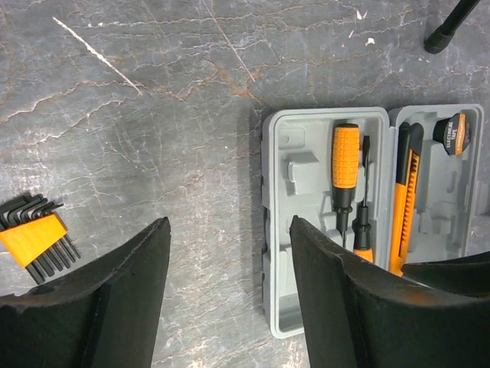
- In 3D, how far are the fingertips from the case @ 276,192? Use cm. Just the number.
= 12.4
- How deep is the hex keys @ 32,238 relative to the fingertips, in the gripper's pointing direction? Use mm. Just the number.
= 34
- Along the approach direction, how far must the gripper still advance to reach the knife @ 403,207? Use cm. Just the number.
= 10.6
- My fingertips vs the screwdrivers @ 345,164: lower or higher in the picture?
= lower
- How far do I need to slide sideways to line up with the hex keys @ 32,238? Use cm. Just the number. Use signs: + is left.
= 13.4
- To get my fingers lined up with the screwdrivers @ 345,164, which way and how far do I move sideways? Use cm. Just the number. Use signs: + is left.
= -9.9
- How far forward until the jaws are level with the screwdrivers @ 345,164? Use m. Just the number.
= 0.116
